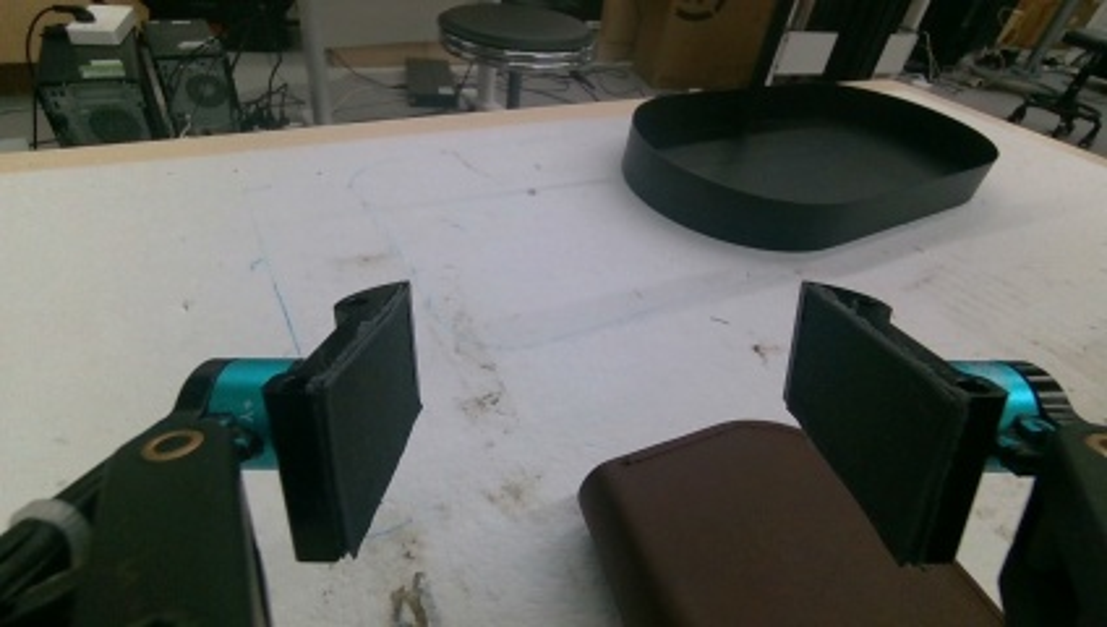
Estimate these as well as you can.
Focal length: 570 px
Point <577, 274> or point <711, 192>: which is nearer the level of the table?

It's point <577, 274>.

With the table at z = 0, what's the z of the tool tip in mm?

The tips are 78 millimetres up.

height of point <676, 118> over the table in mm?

Its height is 18 millimetres.

